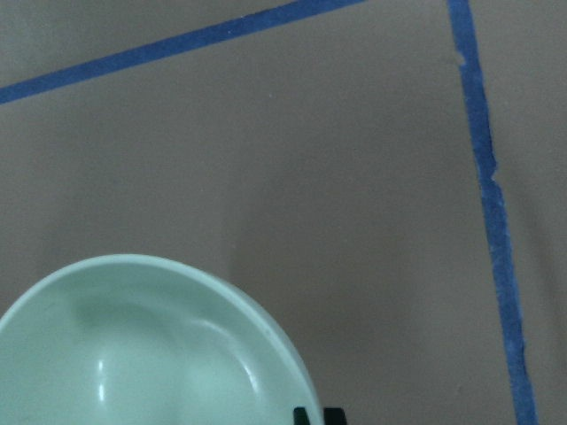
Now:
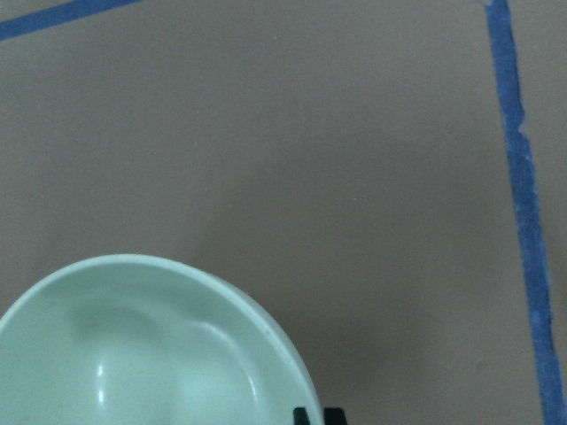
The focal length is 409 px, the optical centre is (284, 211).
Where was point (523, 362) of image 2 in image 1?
[499, 385]
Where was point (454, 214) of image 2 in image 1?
[435, 254]
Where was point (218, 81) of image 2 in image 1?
[221, 134]
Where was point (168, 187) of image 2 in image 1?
[179, 230]
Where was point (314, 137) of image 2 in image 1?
[308, 185]
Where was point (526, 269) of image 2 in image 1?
[501, 303]
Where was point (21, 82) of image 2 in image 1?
[44, 136]
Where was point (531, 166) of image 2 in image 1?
[503, 211]
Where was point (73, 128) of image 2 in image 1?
[92, 177]
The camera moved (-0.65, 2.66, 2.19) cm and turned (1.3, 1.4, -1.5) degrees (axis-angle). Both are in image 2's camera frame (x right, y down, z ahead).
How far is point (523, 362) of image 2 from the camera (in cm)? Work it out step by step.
Same point in image 1: (499, 385)
Lens distortion: small
Without the rotation = (499, 385) rotated by (-1.3, -1.4, 1.5) degrees = (484, 399)
Parallax in x = 484 - 523 = -39 px
Pixels from centre = 484 - 284 = 200 px
Depth = (focal length * move right - pixels from centre * move ahead) / parallax = (409 * (-0.65) - 200 * 2.19) / (-39) = (-265.85 - 438) / (-39) = -703.85 / (-39) = 18.0 cm
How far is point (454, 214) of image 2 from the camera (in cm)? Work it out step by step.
Same point in image 1: (435, 254)
Lens distortion: small
Without the rotation = (435, 254) rotated by (-1.3, -1.4, 1.5) degrees = (423, 267)
Parallax in y = 267 - 214 = 53 px
Pixels from centre = 267 - 211 = 56 px
Depth = (focal length * move down - pixels from centre * move ahead) / parallax = (409 * 2.66 - 56 * 2.19) / 53 = (1087.94 - 122.64) / 53 = 965.3 / 53 = 18.2 cm
